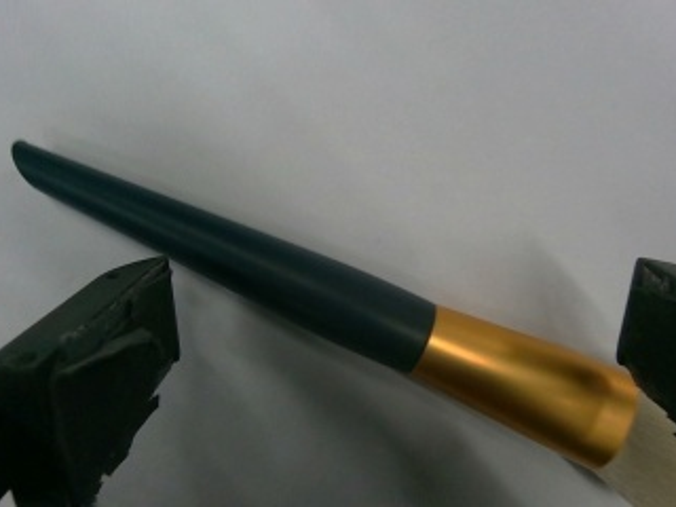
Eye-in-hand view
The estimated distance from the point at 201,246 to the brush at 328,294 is 2.9 centimeters.
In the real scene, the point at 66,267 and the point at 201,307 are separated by 3.3 centimeters, point to point.
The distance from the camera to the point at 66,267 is 11.0 centimeters.
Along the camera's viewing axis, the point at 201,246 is 9.8 centimeters out.
